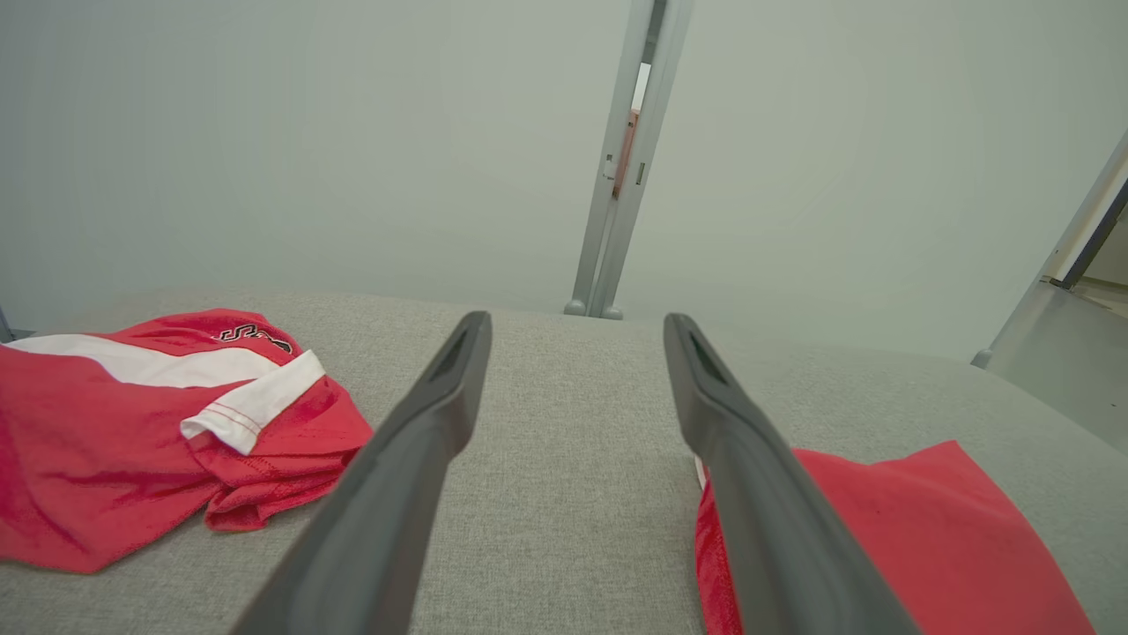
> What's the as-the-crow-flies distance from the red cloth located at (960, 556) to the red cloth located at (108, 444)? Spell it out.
Forty-two centimetres
